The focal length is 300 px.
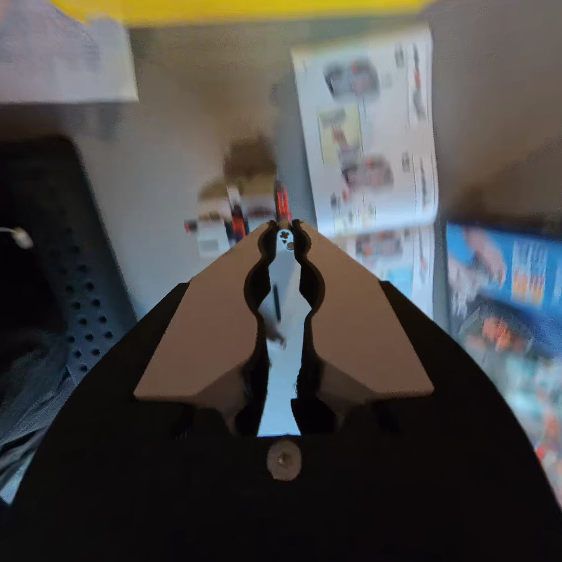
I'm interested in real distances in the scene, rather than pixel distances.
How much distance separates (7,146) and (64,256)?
0.115 meters

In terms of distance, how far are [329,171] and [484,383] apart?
0.864 feet

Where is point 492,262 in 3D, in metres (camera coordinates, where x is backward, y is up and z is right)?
(-0.267, 0.019, 0.192)

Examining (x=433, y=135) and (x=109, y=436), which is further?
(x=433, y=135)

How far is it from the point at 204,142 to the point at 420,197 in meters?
0.226

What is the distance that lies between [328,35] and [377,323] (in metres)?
0.291

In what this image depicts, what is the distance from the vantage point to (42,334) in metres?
0.339

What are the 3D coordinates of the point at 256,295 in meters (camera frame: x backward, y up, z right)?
(-0.102, -0.004, -0.008)

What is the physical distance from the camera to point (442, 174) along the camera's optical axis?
0.981ft

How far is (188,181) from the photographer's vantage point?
0.312m

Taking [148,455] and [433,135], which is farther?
[433,135]

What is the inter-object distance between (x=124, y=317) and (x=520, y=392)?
0.424 meters

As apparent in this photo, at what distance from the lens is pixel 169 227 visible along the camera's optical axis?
0.334 metres

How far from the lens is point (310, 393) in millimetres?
412

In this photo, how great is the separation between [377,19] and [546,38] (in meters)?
0.155

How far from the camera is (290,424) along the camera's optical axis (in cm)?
44.9

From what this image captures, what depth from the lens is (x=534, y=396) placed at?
283mm

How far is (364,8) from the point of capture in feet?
0.769

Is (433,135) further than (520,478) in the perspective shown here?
Yes

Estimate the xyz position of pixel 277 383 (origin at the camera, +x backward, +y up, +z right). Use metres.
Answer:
(-0.421, -0.133, -0.003)

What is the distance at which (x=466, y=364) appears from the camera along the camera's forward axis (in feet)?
0.234
